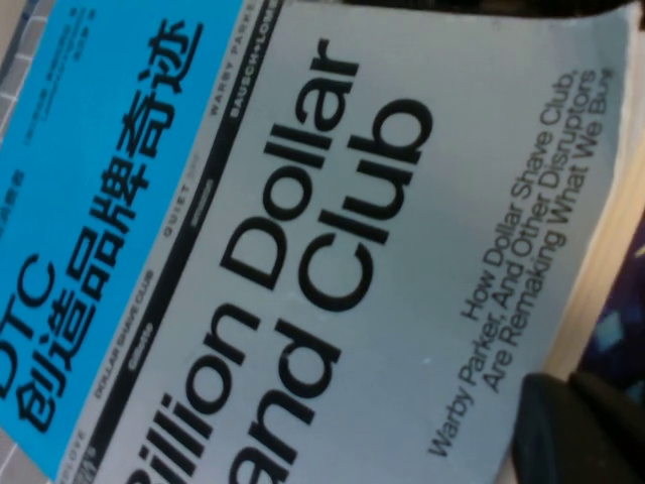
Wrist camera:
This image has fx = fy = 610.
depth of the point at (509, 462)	5 inches.
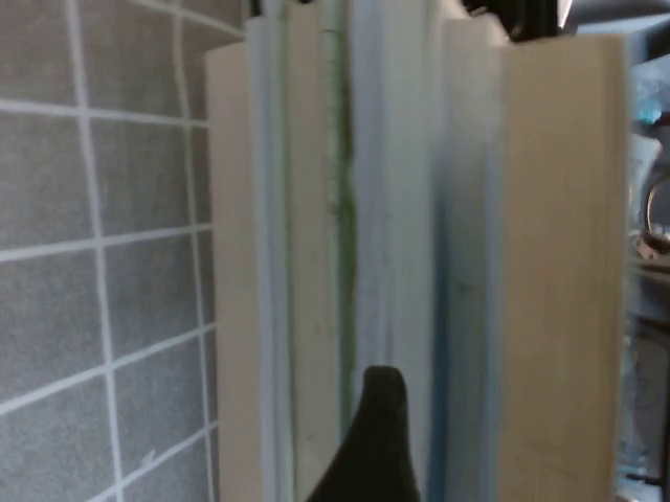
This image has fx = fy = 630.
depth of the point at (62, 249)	8 inches.
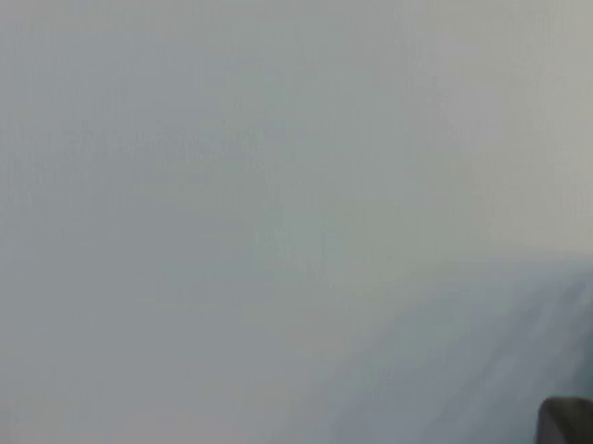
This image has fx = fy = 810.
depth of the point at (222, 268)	24 inches.
